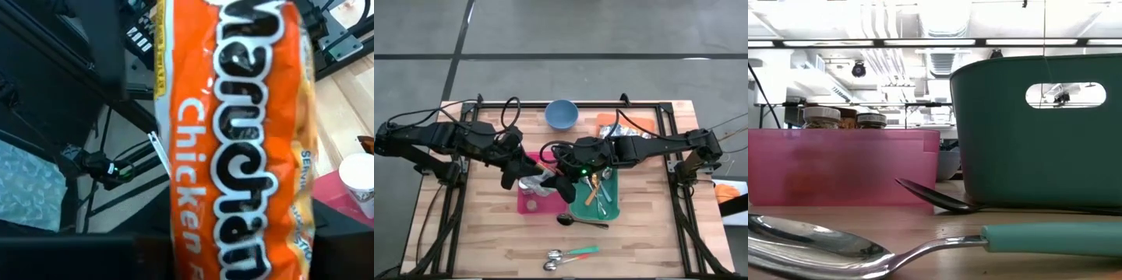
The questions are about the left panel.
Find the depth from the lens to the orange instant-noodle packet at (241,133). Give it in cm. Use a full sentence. Along the camera's viewing axis, the orange instant-noodle packet at (241,133) is 5 centimetres out.
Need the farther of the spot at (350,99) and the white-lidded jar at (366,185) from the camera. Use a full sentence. Between the spot at (350,99) and the white-lidded jar at (366,185), the object deeper in the scene is the spot at (350,99).
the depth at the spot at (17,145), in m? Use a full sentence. Looking through the camera, the spot at (17,145) is about 2.47 metres away.
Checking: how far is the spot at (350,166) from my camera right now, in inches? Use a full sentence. Seen from the camera, the spot at (350,166) lies at a depth of 11 inches.
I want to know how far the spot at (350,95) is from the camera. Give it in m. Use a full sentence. The camera is separated from the spot at (350,95) by 0.44 metres.
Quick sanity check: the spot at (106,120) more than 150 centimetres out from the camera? yes
